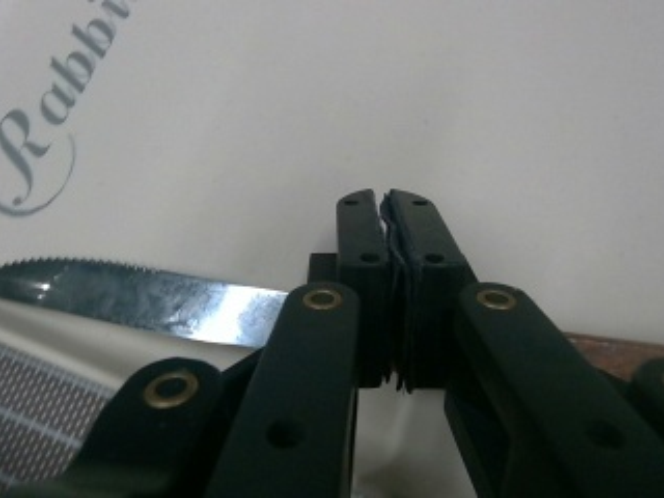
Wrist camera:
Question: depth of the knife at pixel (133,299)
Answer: Close to 11.4 centimetres.

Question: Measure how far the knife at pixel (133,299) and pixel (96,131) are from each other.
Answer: 5.6 centimetres or so.

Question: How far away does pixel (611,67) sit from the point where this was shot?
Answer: I'd say 12.0 centimetres.

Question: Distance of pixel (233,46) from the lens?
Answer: It's 13.9 centimetres away.

